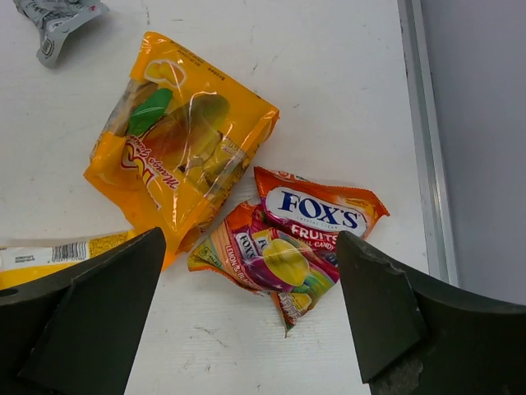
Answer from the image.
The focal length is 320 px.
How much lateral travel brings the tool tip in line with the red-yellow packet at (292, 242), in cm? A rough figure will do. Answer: Right by 3 centimetres.
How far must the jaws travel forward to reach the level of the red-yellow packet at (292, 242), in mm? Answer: 65 millimetres.
